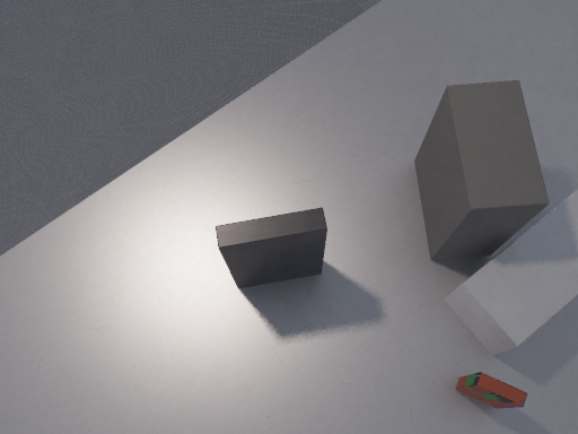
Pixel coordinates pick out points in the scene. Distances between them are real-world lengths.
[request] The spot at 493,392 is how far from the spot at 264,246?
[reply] 24 centimeters
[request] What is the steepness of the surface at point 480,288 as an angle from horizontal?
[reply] 0 deg
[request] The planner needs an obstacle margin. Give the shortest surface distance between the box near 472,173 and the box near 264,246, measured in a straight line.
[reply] 12 centimeters
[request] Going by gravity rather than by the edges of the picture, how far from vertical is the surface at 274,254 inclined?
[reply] 0 deg
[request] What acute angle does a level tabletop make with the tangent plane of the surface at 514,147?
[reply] 0 deg
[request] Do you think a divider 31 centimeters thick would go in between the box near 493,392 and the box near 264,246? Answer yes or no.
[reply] no
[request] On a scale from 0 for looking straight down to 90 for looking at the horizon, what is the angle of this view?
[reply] 20 deg
